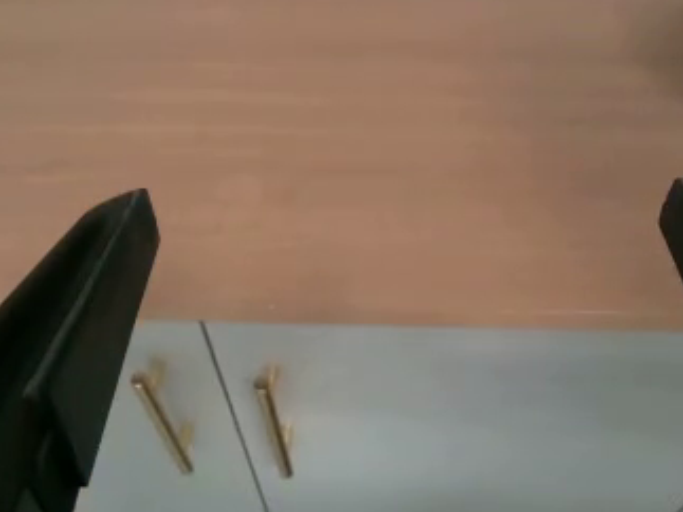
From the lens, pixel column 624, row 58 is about 21.9 in away.
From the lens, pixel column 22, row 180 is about 18.6 in away.
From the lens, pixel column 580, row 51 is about 22.1 in away.
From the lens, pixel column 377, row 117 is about 20.0 in away.
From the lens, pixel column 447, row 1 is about 24.1 in away.
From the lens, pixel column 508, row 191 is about 17.9 in away.
